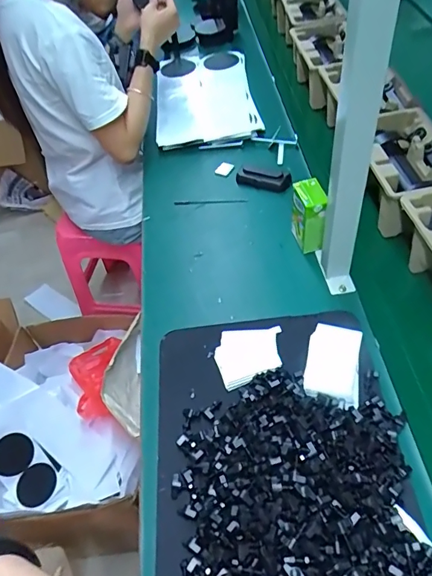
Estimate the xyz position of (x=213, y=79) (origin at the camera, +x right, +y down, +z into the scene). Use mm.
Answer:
(-5, -540, 1162)

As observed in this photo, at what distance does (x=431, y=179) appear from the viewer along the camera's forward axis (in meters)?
0.725

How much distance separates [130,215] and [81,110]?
27.2cm

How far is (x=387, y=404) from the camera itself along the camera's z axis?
1.903ft

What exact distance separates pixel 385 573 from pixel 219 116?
1.055m

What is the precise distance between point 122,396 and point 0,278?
904mm

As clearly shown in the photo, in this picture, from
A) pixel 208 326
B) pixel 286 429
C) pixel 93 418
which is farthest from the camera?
pixel 93 418

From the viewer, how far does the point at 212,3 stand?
1.327 meters

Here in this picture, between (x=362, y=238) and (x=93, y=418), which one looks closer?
(x=362, y=238)

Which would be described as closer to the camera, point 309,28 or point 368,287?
point 368,287

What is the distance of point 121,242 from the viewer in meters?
1.154

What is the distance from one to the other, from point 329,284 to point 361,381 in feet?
0.571

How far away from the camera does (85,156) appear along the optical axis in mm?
997

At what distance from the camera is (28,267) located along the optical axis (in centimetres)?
156.1

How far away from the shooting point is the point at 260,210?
855 millimetres

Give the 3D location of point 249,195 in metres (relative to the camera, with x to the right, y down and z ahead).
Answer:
(0.067, -0.185, 0.894)

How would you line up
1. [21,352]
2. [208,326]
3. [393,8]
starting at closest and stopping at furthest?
[393,8], [208,326], [21,352]

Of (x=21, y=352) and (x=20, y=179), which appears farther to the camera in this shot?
(x=20, y=179)

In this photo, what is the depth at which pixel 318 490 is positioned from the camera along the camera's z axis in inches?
19.46

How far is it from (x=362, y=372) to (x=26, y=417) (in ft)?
2.605

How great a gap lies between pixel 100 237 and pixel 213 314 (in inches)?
21.53

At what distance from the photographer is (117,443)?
1033 mm

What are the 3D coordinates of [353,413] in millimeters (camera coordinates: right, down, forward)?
(172, 157, 558)
